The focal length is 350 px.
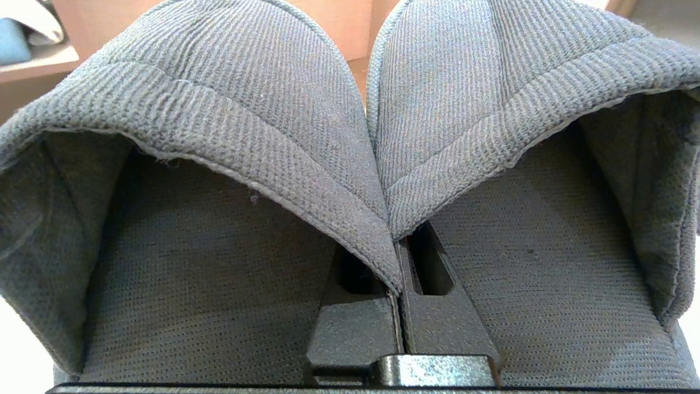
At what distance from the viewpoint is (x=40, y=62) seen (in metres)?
0.657

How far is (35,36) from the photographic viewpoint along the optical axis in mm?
677

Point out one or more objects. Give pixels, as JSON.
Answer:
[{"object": "slippers", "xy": [219, 109]}]
